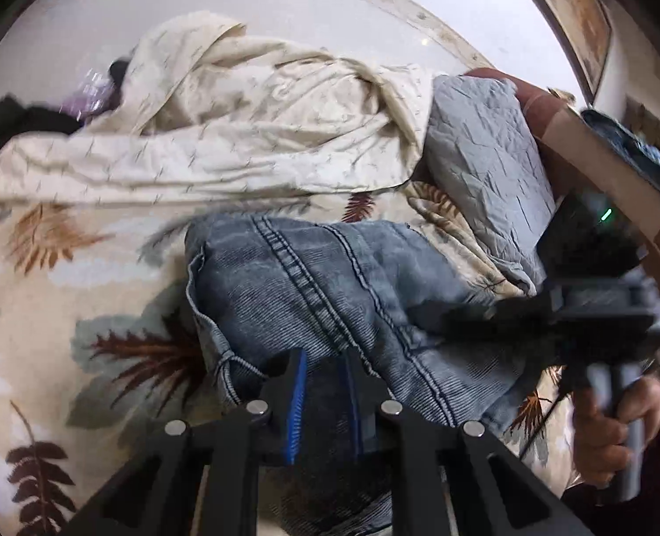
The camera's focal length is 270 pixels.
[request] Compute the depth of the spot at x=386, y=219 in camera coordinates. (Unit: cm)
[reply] The spot at x=386, y=219 sits about 45.7cm away.
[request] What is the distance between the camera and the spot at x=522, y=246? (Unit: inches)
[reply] 17.5in.
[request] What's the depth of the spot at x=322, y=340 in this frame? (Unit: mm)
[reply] The depth is 119mm.
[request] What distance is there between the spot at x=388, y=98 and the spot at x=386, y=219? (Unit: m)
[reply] Around 0.268m.
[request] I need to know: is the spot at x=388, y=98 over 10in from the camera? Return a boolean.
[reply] true
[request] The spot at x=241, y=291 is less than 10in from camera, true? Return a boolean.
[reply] true
